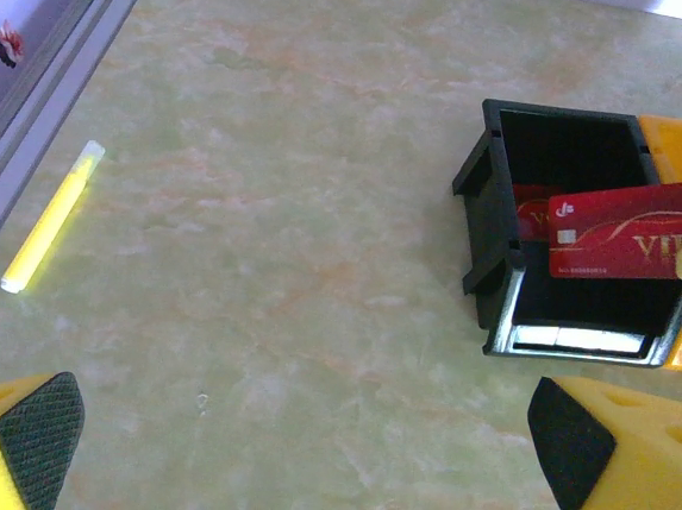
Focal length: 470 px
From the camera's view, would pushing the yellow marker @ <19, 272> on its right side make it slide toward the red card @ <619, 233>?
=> no
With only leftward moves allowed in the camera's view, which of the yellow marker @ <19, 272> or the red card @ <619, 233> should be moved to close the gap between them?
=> the red card
